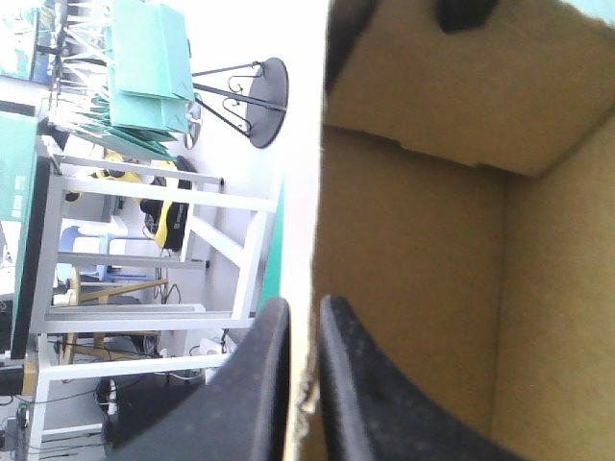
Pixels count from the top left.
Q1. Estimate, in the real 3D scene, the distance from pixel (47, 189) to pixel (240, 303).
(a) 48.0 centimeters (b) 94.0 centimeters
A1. b

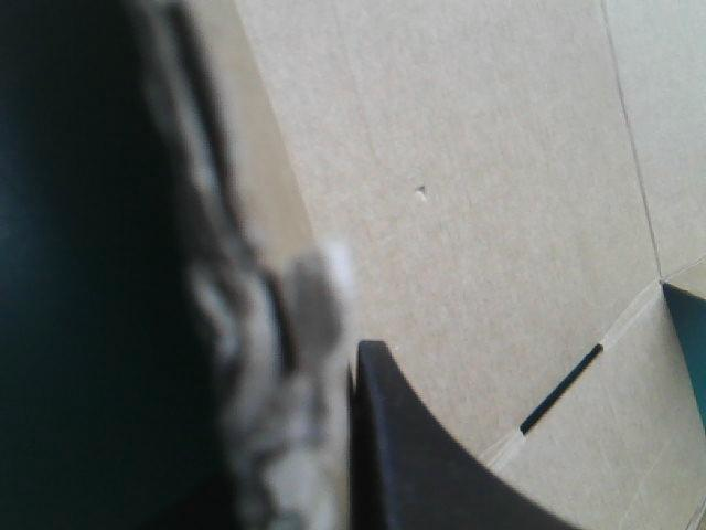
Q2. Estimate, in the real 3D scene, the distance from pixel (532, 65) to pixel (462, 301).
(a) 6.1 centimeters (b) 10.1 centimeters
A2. b

